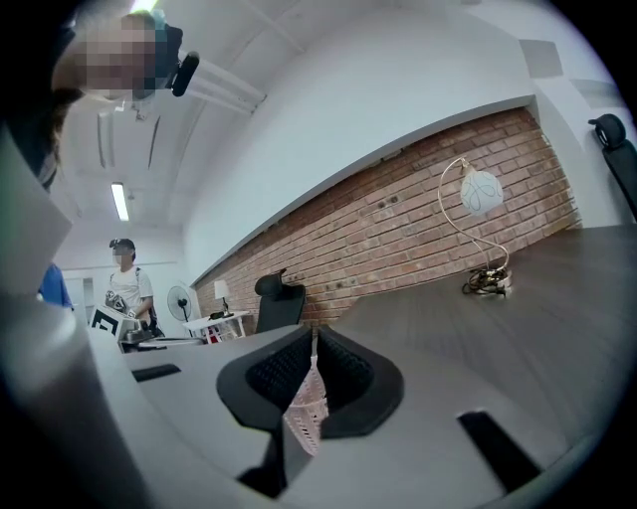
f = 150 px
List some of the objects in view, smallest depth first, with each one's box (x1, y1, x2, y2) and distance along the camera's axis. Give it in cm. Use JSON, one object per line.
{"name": "black office chair", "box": [255, 268, 306, 333], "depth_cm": 98.8}
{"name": "small white table", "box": [183, 311, 250, 344], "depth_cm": 115.6}
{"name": "white shade lamp", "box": [214, 280, 230, 316], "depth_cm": 133.9}

